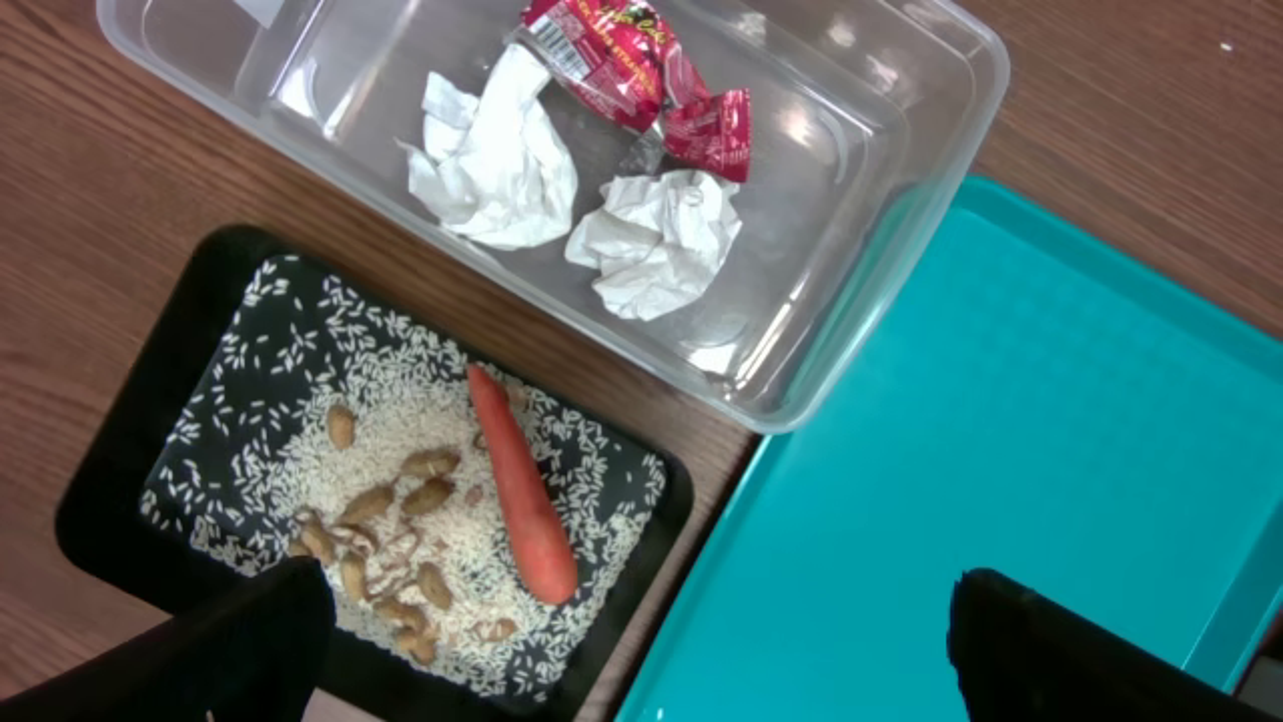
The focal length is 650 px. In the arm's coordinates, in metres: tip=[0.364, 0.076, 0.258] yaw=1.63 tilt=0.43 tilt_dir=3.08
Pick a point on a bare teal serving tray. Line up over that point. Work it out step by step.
Bare teal serving tray: pixel (1039, 442)
Spot straight below the gripper: (614, 410)
Offset right in the picture ~ 0.242 m
Offset up in the picture ~ -0.015 m
Picture right, in the arm's axes = (cos(yaw), sin(yaw)) = (cos(1.63), sin(1.63)) = (-0.059, 0.998)
Picture up, in the arm's axes = (-sin(yaw), cos(yaw)) = (-0.998, -0.059)
Move = offset right * picture right + offset up * picture up = 0.242 * (-0.059, 0.998) + (-0.015) * (-0.998, -0.059) = (0.001, 0.242) m
Target = tip + move = (0.364, 0.076) + (0.001, 0.242) = (0.365, 0.318) m
Distance to move = sqrt(0.001**2 + 0.242**2) = 0.242 m
Lined up before the move (within 0.02 m)? 0.242 >= 0.02, so no
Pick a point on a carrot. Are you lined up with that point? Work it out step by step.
Carrot: pixel (542, 544)
Spot straight below the gripper: (614, 410)
Offset right in the picture ~ -0.036 m
Offset up in the picture ~ -0.065 m
Picture right, in the arm's axes = (cos(yaw), sin(yaw)) = (cos(1.63), sin(1.63)) = (-0.059, 0.998)
Picture up, in the arm's axes = (-sin(yaw), cos(yaw)) = (-0.998, -0.059)
Move = offset right * picture right + offset up * picture up = -0.036 * (-0.059, 0.998) + (-0.065) * (-0.998, -0.059) = (0.067, -0.032) m
Target = tip + move = (0.364, 0.076) + (0.067, -0.032) = (0.431, 0.044) m
Distance to move = sqrt(0.067**2 + (-0.032)**2) = 0.074 m
Lined up (within 0.02 m)? 0.074 >= 0.02, so no
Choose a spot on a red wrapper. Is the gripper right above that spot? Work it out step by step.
Red wrapper: pixel (608, 47)
Spot straight below the gripper: (614, 410)
Offset right in the picture ~ -0.006 m
Offset up in the picture ~ 0.182 m
Picture right, in the arm's axes = (cos(yaw), sin(yaw)) = (cos(1.63), sin(1.63)) = (-0.059, 0.998)
Picture up, in the arm's axes = (-sin(yaw), cos(yaw)) = (-0.998, -0.059)
Move = offset right * picture right + offset up * picture up = -0.006 * (-0.059, 0.998) + 0.182 * (-0.998, -0.059) = (-0.181, -0.017) m
Target = tip + move = (0.364, 0.076) + (-0.181, -0.017) = (0.183, 0.059) m
Distance to move = sqrt((-0.181)**2 + (-0.017)**2) = 0.182 m
Lined up (within 0.02 m)? 0.182 >= 0.02, so no
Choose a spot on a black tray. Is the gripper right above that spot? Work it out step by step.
Black tray: pixel (117, 548)
Spot straight below the gripper: (614, 410)
Offset right in the picture ~ -0.264 m
Offset up in the picture ~ -0.076 m
Picture right, in the arm's axes = (cos(yaw), sin(yaw)) = (cos(1.63), sin(1.63)) = (-0.059, 0.998)
Picture up, in the arm's axes = (-sin(yaw), cos(yaw)) = (-0.998, -0.059)
Move = offset right * picture right + offset up * picture up = -0.264 * (-0.059, 0.998) + (-0.076) * (-0.998, -0.059) = (0.091, -0.259) m
Target = tip + move = (0.364, 0.076) + (0.091, -0.259) = (0.455, -0.183) m
Distance to move = sqrt(0.091**2 + (-0.259)**2) = 0.275 m
Lined up (within 0.02 m)? 0.275 >= 0.02, so no
